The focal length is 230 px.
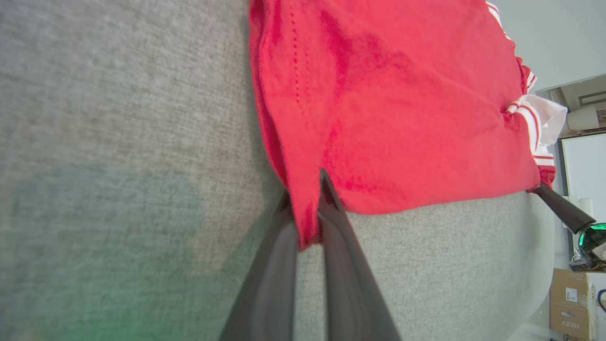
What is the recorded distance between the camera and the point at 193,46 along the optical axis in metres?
0.067

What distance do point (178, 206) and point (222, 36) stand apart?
54 millimetres

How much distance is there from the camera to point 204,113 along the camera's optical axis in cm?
6.9

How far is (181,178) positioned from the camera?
0.066 meters

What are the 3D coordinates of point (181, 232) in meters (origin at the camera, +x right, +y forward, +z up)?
(-0.035, 0.066, -0.020)

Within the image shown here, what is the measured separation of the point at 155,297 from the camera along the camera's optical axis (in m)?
0.063

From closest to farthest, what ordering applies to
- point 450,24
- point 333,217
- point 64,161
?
point 64,161, point 333,217, point 450,24

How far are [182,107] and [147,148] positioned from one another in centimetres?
1.5

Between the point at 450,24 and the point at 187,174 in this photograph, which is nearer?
the point at 187,174

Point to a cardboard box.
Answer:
[568,302]

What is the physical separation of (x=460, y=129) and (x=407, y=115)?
0.076 meters

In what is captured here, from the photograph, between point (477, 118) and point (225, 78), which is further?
point (477, 118)

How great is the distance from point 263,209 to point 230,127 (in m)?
0.029

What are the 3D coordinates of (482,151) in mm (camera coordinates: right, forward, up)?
(157, 199, 11)

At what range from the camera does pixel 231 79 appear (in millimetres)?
73

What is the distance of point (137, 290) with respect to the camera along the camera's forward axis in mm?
60

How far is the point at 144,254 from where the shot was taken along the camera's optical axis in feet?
0.201

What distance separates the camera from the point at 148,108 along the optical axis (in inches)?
2.42
